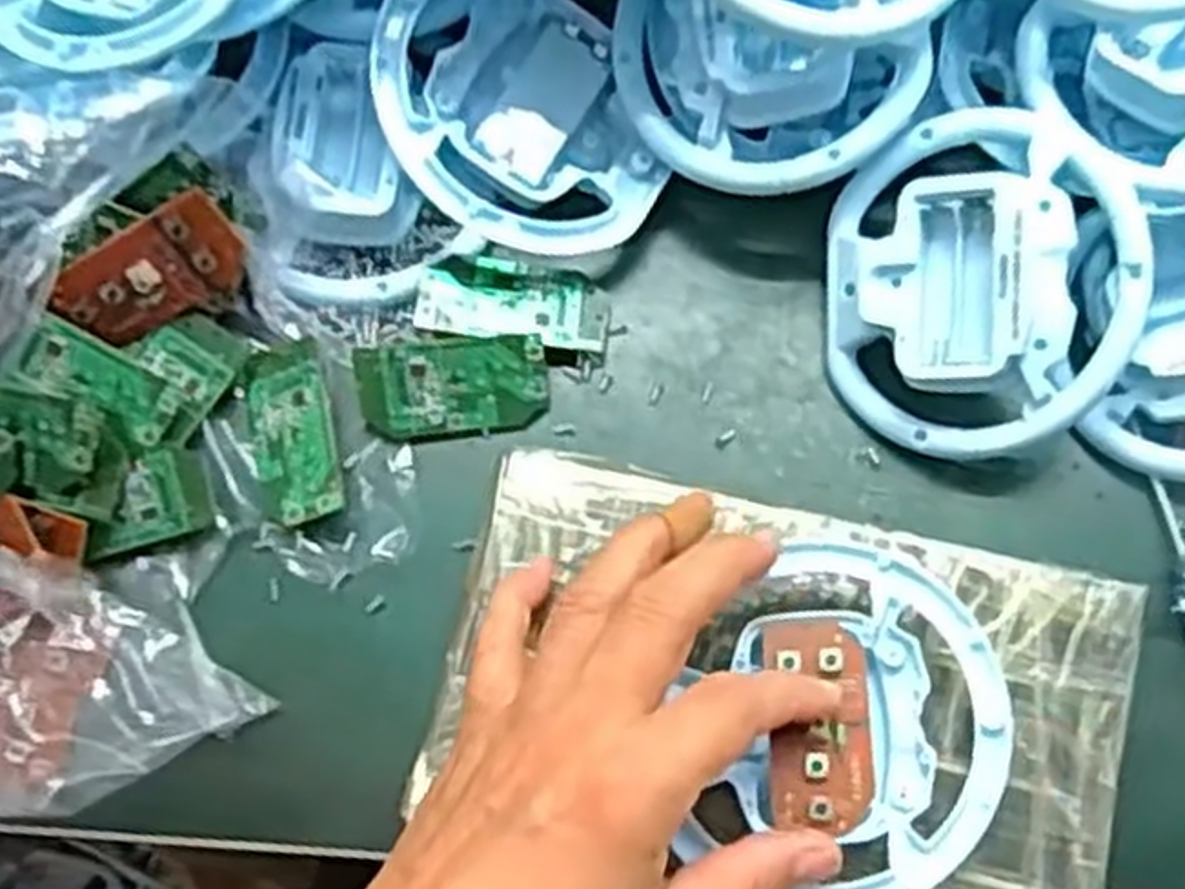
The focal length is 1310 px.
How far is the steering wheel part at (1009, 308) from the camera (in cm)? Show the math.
Edges: (987, 108), (987, 461)
Real size ~ 11.1 cm
Apparent size = 461 - 108 = 353 px
Distance = focal length * real size / apparent size = 1310 * 11.1 / 353 = 41.2 cm
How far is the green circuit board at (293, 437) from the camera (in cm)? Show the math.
Edges: (271, 349), (312, 528)
Real size ~ 5.9 cm
Apparent size = sqrt((312 - 271)**2 + (528 - 349)**2) = 184 px
Distance = focal length * real size / apparent size = 1310 * 5.9 / 184 = 42.0 cm
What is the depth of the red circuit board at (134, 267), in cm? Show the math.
Edges: (59, 318), (226, 214)
Real size ~ 6.2 cm
Apparent size = sqrt((226 - 59)**2 + (318 - 214)**2) = 197 px
Distance = focal length * real size / apparent size = 1310 * 6.2 / 197 = 41.2 cm
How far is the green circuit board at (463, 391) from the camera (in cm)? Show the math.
Edges: (358, 400), (548, 375)
Real size ~ 6.3 cm
Apparent size = sqrt((548 - 358)**2 + (400 - 375)**2) = 192 px
Distance = focal length * real size / apparent size = 1310 * 6.3 / 192 = 43.0 cm
